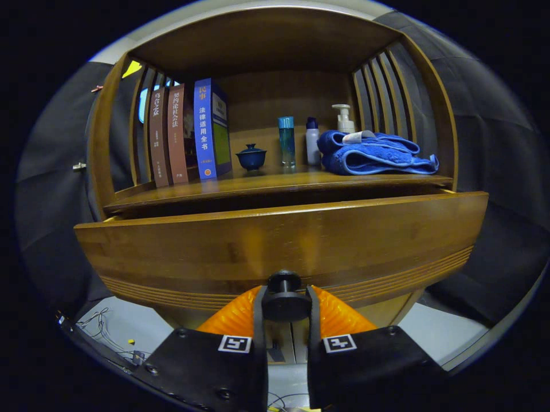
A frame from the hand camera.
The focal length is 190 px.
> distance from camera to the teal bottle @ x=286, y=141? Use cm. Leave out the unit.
42.3
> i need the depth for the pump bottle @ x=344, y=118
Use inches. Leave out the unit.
16.0
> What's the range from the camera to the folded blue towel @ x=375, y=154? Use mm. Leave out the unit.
225
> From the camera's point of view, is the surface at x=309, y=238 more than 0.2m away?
no
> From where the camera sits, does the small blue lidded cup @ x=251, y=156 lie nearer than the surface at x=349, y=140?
no
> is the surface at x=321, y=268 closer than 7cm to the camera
no
